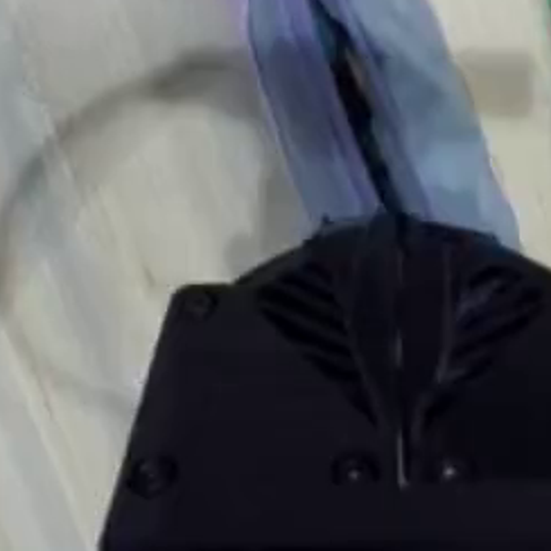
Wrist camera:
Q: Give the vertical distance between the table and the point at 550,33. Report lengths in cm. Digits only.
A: 0.0
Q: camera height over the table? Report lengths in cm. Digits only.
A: 37.9
